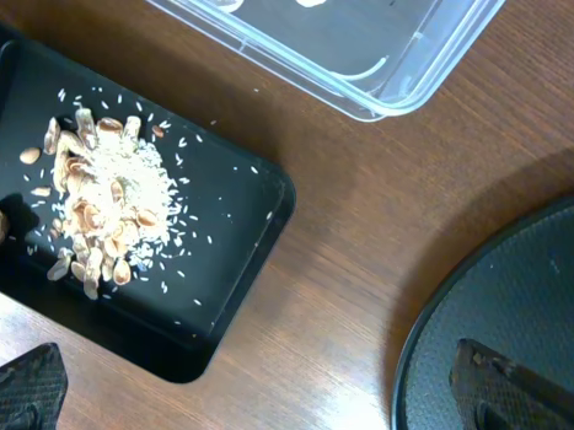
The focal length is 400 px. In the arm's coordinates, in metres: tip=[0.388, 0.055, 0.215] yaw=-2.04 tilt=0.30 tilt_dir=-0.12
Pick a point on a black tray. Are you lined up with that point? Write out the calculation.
Black tray: at (3, 75)
Spot straight below the gripper: (290, 218)
Gap right in the image ≈ -0.226 m
Gap up in the image ≈ 0.107 m
Image right, in the arm's axes = (cos(yaw), sin(yaw)) = (cos(-2.04), sin(-2.04)) = (-0.452, -0.892)
Image up, in the arm's axes = (-sin(yaw), cos(yaw)) = (0.892, -0.452)
Move = gap right × image right + gap up × image up = -0.226 × (-0.452, -0.892) + 0.107 × (0.892, -0.452) = (0.198, 0.153) m
New position = tip + move = (0.388, 0.055) + (0.198, 0.153) = (0.586, 0.208) m
Length of the move = √(0.198² + 0.153²) = 0.250 m
Lined up (within 0.02 m)? 0.250 ≥ 0.02, so no
